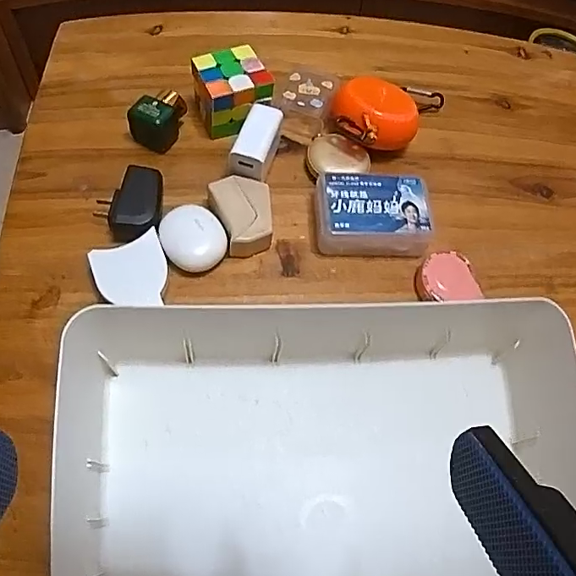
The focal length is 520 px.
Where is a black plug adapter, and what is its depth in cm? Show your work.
Position in the image: (135, 201)
Edge pixels: (109, 203), (163, 205)
Apparent size = √((163 - 109)² + (205 - 203)²) = 54 px
Physical size ≈ 4.0 cm
Distance from the camera = focal length × physical size / apparent size = 520 × 4.0 / 54 = 38.5 cm
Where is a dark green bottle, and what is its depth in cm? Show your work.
Position in the image: (154, 119)
Edge pixels: (129, 107), (180, 128)
Apparent size = √((180 - 129)² + (128 - 107)²) = 55 px
Physical size ≈ 4.4 cm
Distance from the camera = focal length × physical size / apparent size = 520 × 4.4 / 55 = 41.6 cm
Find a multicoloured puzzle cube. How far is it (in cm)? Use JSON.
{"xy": [229, 87], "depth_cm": 38.9}
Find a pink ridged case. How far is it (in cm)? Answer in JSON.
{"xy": [449, 277], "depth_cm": 36.4}
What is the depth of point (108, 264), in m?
0.358
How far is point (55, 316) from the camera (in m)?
0.365
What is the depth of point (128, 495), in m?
0.312
